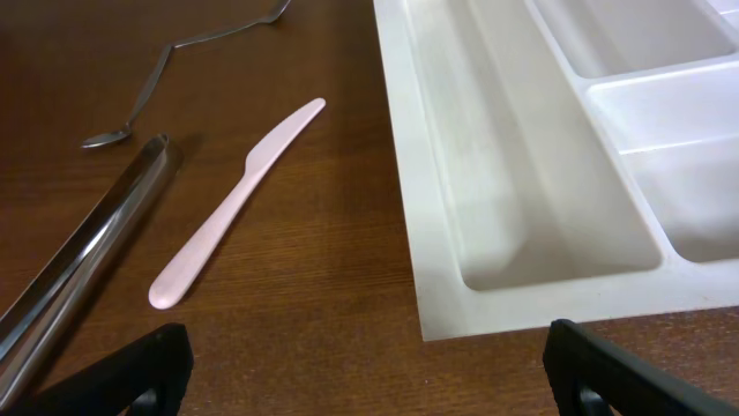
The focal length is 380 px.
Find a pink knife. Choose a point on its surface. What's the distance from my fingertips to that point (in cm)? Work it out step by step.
Where the fingertips would meet: pixel (367, 342), depth ≈ 9.5 cm
Pink knife: pixel (168, 289), depth ≈ 21.5 cm
Forward = object depth - fingertip depth = 21.5 - 9.5 = 12.0 cm
Right of the fingertips ≈ -11.6 cm
Down from the fingertips ≈ 1.3 cm
Distance = √(forward² + right² + down²) = √(12.0² + (-11.6)² + 1.3²) = 16.7 cm
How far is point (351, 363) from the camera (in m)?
0.183
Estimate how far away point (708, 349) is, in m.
0.162
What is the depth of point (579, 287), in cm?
14.5
